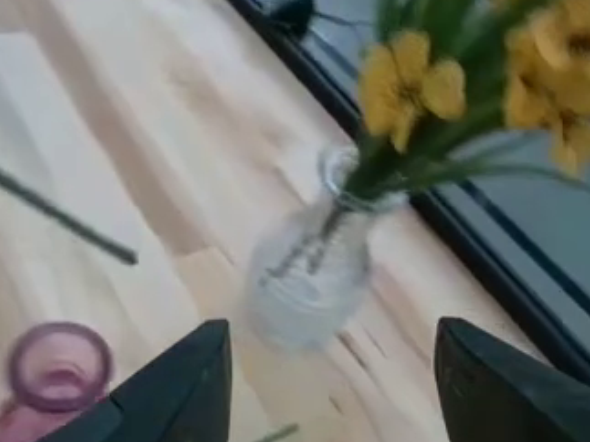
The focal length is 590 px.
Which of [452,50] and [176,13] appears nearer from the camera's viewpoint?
[452,50]

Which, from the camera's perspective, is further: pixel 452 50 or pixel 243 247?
pixel 243 247

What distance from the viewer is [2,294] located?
34.6 cm

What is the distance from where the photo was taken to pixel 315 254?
1.092 feet

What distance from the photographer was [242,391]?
35.6 cm

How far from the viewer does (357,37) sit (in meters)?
2.79

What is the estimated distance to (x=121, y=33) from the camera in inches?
22.42

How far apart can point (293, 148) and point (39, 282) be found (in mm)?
254

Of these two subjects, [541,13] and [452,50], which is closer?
[541,13]

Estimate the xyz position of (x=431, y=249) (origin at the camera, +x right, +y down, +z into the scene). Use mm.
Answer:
(114, 24, 501)

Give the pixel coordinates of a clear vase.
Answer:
[304, 273]

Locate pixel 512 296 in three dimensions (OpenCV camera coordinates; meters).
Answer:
(0.172, 0.061, 0.475)

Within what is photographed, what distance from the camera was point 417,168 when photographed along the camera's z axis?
28.1cm

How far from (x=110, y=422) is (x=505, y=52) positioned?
0.19 meters

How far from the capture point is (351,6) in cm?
297.3

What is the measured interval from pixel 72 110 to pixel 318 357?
27.7cm

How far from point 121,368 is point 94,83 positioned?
272 millimetres

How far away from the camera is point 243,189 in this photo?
18.79 inches
